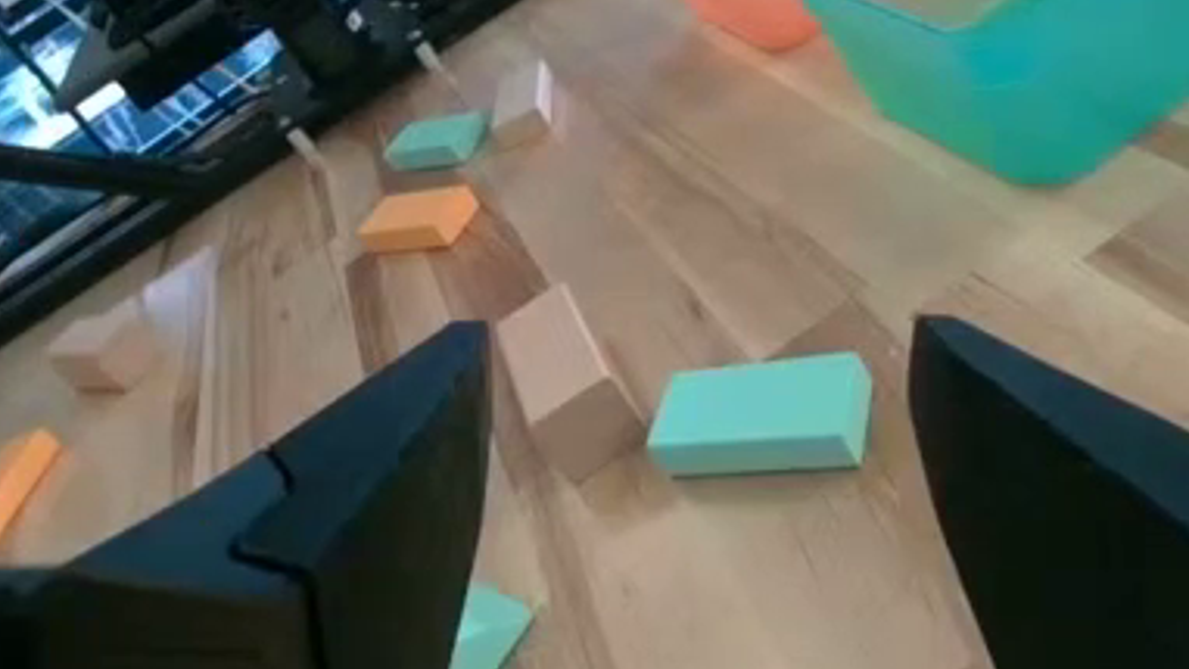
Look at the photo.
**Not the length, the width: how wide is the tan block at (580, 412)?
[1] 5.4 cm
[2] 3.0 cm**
[2]

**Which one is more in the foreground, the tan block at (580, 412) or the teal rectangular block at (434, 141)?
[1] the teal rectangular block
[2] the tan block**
[2]

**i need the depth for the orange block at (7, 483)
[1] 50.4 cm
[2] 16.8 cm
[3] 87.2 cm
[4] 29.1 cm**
[1]

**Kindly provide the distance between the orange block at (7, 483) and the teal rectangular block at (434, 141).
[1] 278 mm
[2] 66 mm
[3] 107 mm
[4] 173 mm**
[1]

